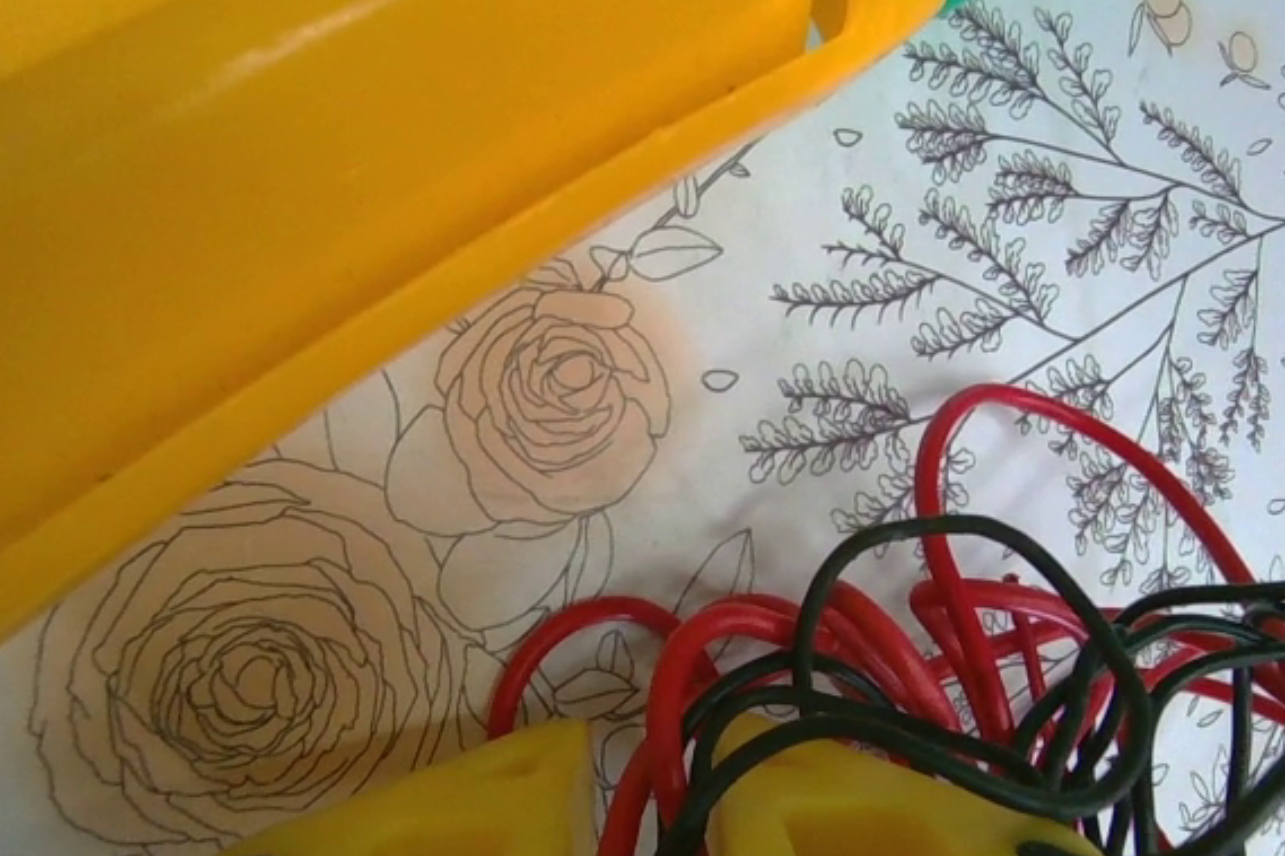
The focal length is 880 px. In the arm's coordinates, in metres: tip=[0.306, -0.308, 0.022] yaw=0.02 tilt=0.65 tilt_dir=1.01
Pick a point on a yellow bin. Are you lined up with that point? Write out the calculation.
Yellow bin: at (482, 100)
Going straight down, the gripper lands at: (645, 757)
Offset right in the image ~ -0.026 m
Offset up in the image ~ 0.053 m
Image right, in the arm's axes = (cos(yaw), sin(yaw)) = (cos(0.02), sin(0.02)) = (1.000, 0.020)
Image up, in the arm's axes = (-sin(yaw), cos(yaw)) = (-0.020, 1.000)
Move = offset right * image right + offset up * image up = -0.026 * (1.000, 0.020) + 0.053 * (-0.020, 1.000) = (-0.027, 0.052) m
Target = tip + move = (0.306, -0.308) + (-0.027, 0.052) = (0.279, -0.256) m
Length of the move = sqrt((-0.027)**2 + 0.052**2) = 0.059 m
Lined up (within 0.02 m)? 0.059 >= 0.02, so no
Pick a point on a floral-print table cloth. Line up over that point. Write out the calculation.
Floral-print table cloth: at (1076, 197)
Going straight down, the gripper lands at: (645, 757)
Offset right in the image ~ 0.072 m
Offset up in the image ~ 0.072 m
Image right, in the arm's axes = (cos(yaw), sin(yaw)) = (cos(0.02), sin(0.02)) = (1.000, 0.020)
Image up, in the arm's axes = (-sin(yaw), cos(yaw)) = (-0.020, 1.000)
Move = offset right * image right + offset up * image up = 0.072 * (1.000, 0.020) + 0.072 * (-0.020, 1.000) = (0.071, 0.073) m
Target = tip + move = (0.306, -0.308) + (0.071, 0.073) = (0.377, -0.235) m
Length of the move = sqrt(0.071**2 + 0.073**2) = 0.102 m
Lined up already (within 0.02 m)? 0.102 >= 0.02, so no
